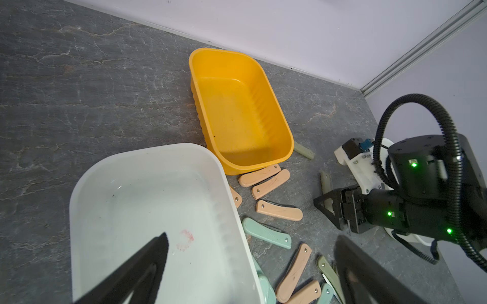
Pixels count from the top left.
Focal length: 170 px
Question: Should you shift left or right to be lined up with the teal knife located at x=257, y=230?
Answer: Right

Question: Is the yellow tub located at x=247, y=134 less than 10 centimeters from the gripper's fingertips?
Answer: No

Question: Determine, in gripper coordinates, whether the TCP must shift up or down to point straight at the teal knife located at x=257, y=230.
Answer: Down

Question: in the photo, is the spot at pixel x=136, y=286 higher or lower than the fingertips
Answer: Lower

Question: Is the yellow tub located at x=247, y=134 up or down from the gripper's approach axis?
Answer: Down

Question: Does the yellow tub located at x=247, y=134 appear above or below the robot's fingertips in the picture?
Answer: Above

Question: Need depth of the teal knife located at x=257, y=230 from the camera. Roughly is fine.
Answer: 29 centimeters

